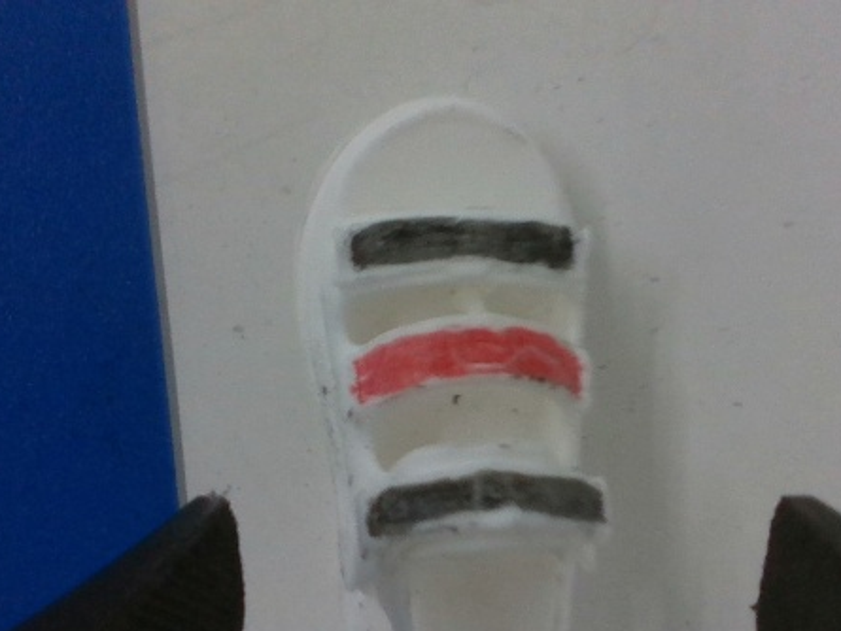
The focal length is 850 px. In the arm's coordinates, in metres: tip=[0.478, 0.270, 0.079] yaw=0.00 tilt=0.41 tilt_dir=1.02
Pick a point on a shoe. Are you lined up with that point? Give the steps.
Shoe: pixel (454, 369)
Where the gripper would land: (459, 536)
Gap right in the picture ≈ 0.001 m
Gap up in the picture ≈ 0.028 m
Picture right, in the arm's axes = (cos(yaw), sin(yaw)) = (cos(0.00), sin(0.00)) = (1.000, 0.000)
Picture up, in the arm's axes = (-sin(yaw), cos(yaw)) = (0.000, 1.000)
Move = gap right × picture right + gap up × picture up = 0.001 × (1.000, 0.000) + 0.028 × (0.000, 1.000) = (0.001, 0.028) m
Goal = tip + move = (0.478, 0.270) + (0.001, 0.028) = (0.479, 0.298) m
Distance to move = √(0.001² + 0.028²) = 0.028 m
Lined up (within 0.02 m)? 0.028 ≥ 0.02, so no
